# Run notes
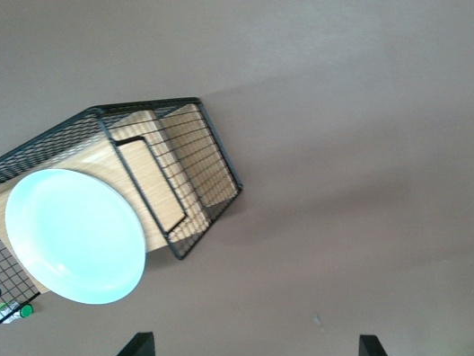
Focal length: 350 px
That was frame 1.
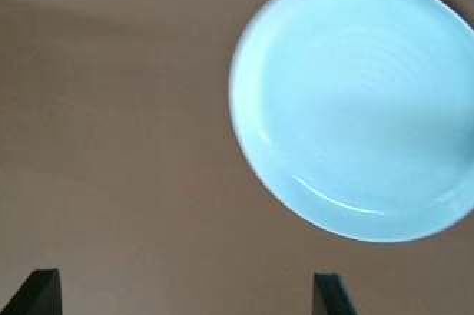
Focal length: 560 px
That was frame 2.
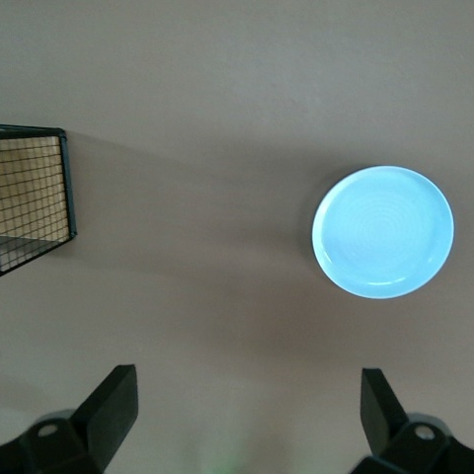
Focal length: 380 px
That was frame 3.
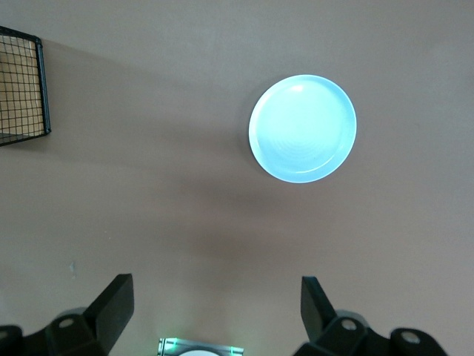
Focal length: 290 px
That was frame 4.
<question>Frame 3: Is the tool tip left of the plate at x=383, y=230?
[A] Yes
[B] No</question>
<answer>[A]</answer>
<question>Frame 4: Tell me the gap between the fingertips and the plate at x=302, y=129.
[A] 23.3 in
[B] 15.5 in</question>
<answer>[B]</answer>
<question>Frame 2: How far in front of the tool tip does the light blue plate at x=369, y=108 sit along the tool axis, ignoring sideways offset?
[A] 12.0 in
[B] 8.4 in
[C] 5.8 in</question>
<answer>[B]</answer>
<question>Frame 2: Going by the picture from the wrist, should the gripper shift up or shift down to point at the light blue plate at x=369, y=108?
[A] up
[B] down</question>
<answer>[A]</answer>
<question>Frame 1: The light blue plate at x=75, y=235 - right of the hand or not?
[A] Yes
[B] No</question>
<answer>[B]</answer>
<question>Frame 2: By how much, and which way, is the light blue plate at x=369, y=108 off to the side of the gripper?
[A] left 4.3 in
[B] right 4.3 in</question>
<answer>[B]</answer>
